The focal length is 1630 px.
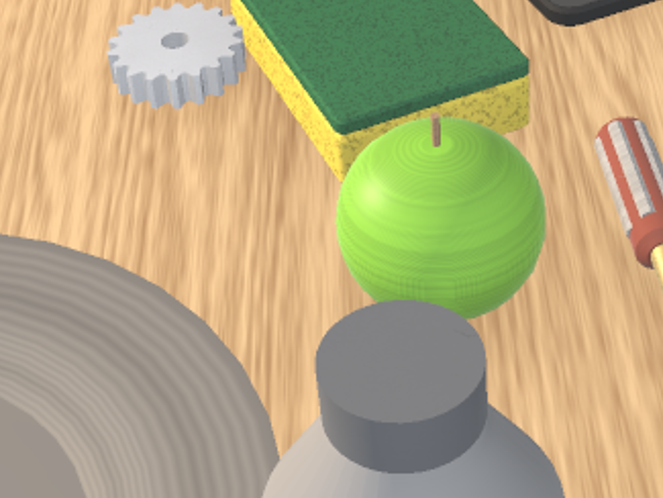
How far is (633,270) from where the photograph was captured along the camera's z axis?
49.3 centimetres

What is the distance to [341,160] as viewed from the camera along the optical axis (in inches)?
20.68

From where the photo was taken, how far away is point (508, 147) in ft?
1.520

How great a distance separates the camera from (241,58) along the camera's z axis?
22.97 inches

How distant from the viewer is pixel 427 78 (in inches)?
20.79

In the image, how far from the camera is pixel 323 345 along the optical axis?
0.290 m

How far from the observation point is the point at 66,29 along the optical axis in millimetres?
618

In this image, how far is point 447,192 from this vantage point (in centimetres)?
44.6

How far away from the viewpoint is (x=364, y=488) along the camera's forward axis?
0.949ft
